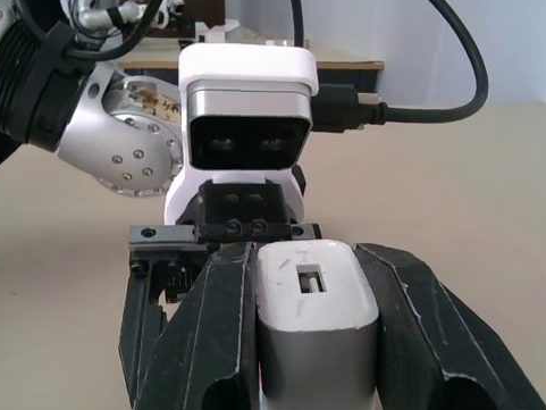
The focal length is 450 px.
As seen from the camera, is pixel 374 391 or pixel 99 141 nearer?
pixel 374 391

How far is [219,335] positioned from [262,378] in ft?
0.073

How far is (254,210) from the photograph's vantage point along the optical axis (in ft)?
0.607

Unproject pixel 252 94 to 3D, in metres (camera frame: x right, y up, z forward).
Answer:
(-0.007, 0.036, 0.146)

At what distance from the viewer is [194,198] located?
198 mm

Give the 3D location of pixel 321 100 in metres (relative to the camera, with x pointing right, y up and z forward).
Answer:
(0.019, 0.040, 0.173)

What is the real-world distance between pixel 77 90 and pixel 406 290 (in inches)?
8.03

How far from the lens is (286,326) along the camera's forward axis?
7.4 centimetres

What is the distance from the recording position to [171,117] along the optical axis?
0.236m

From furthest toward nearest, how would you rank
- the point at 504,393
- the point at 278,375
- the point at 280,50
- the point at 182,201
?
the point at 182,201
the point at 280,50
the point at 278,375
the point at 504,393

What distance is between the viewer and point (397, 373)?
0.230 feet

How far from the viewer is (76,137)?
0.744 feet

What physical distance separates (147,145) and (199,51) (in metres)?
0.099

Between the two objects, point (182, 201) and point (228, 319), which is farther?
point (182, 201)

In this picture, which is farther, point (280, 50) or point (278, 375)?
point (280, 50)

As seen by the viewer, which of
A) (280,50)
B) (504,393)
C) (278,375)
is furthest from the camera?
(280,50)

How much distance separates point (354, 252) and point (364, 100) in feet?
0.319

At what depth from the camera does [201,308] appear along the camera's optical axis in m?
0.069

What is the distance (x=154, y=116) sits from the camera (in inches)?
9.21

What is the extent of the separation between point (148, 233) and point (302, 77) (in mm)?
85

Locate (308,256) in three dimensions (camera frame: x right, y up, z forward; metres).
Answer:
(0.007, -0.011, 0.092)

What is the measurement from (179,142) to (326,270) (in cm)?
17.0

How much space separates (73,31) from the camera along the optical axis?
0.223 meters
